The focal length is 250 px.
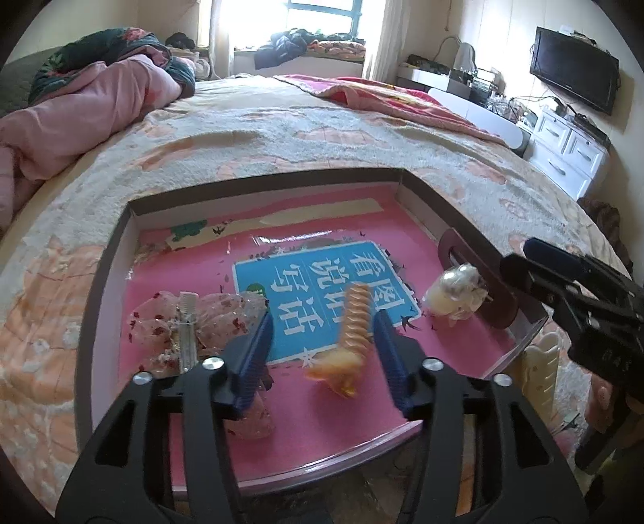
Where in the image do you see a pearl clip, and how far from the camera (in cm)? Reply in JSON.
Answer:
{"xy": [455, 294], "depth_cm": 14.4}

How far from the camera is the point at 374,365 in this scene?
13.6 cm

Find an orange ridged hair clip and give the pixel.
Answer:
(354, 334)

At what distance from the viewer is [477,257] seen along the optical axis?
0.17 meters

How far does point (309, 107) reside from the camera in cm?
54.9

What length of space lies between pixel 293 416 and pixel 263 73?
272.7 cm

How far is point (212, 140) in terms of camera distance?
0.36 m

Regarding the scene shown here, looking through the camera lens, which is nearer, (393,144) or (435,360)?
(435,360)

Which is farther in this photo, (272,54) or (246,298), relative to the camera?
(272,54)

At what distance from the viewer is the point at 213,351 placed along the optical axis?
0.365 feet

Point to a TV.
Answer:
(571, 68)

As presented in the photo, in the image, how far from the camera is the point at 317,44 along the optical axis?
1884 mm

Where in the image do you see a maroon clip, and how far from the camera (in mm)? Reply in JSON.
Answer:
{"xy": [499, 305], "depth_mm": 152}

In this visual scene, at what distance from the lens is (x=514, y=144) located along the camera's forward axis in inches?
45.57

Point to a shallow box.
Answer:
[105,282]

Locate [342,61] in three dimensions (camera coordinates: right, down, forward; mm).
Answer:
(230, -2080, 2044)

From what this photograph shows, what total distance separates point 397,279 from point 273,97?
2.431 ft

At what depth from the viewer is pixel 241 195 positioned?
22.1 cm

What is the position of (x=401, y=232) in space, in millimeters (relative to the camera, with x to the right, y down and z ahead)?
(79, -24, 235)

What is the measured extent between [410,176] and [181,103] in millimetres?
827

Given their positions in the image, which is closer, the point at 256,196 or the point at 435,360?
the point at 435,360

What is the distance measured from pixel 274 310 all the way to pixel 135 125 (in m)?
0.65

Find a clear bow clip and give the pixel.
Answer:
[188,322]
